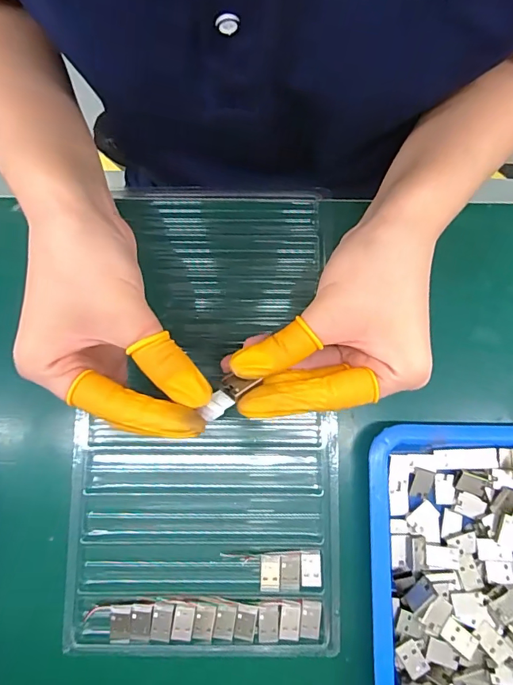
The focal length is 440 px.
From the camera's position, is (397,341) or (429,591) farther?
(429,591)

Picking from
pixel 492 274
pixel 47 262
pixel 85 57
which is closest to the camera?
pixel 47 262

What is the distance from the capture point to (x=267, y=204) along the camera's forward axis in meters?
0.315

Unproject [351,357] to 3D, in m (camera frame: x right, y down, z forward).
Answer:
(0.048, 0.008, 0.223)

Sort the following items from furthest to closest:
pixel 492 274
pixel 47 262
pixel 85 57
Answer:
pixel 492 274 > pixel 85 57 > pixel 47 262

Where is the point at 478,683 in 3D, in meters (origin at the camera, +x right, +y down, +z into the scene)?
(0.120, 0.183, 0.237)

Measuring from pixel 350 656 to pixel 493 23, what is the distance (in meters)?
0.339

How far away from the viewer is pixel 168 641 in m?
0.260

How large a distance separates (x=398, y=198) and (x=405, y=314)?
0.058 metres

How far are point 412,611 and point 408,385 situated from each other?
0.142m

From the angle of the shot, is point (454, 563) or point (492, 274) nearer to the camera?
point (454, 563)

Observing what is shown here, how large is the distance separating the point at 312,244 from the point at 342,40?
12.3 centimetres

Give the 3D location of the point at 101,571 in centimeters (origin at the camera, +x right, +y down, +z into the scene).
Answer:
(-9.4, 13.9, 26.8)

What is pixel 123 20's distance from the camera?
0.211 m

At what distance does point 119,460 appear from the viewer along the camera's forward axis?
28.2 cm

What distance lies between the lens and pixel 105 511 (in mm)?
276

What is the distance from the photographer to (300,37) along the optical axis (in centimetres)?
20.3

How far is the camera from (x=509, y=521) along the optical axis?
0.850ft

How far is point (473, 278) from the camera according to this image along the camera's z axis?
11.95 inches

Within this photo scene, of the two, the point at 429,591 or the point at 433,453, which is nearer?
the point at 429,591

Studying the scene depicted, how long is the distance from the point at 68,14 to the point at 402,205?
7.72 inches

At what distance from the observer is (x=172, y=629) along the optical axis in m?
0.259

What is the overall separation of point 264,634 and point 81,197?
0.261 metres
